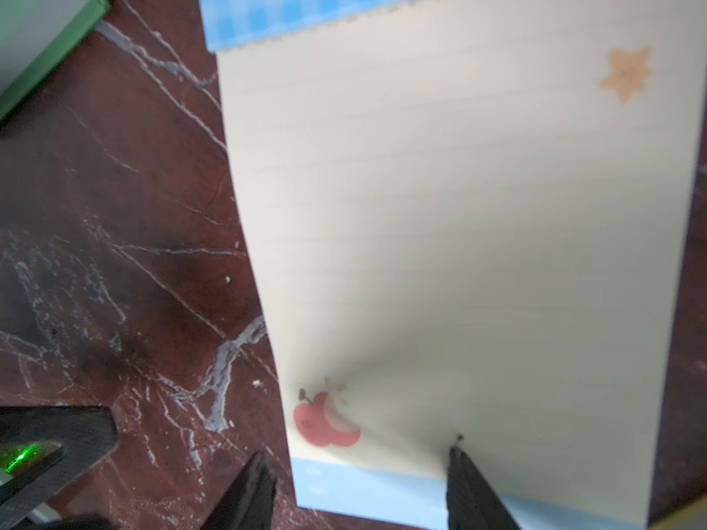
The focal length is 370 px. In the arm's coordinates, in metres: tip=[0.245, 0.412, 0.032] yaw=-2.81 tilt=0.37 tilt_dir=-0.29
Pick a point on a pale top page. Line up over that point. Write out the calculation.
Pale top page: pixel (464, 136)
Spot straight below the gripper: (366, 450)
Gap right in the image ≈ 0.020 m
Gap up in the image ≈ 0.078 m
Image right, in the arm's axes = (cos(yaw), sin(yaw)) = (cos(-2.81), sin(-2.81)) = (-0.946, -0.326)
Image up, in the arm's axes = (-sin(yaw), cos(yaw)) = (0.326, -0.946)
Move = gap right * image right + gap up * image up = 0.020 * (-0.946, -0.326) + 0.078 * (0.326, -0.946) = (0.007, -0.080) m
New position = tip + move = (0.245, 0.412) + (0.007, -0.080) = (0.252, 0.332) m
Distance to move = sqrt(0.007^2 + (-0.080)^2) = 0.080 m
Lined up before the move (within 0.02 m)? 0.080 >= 0.02, so no
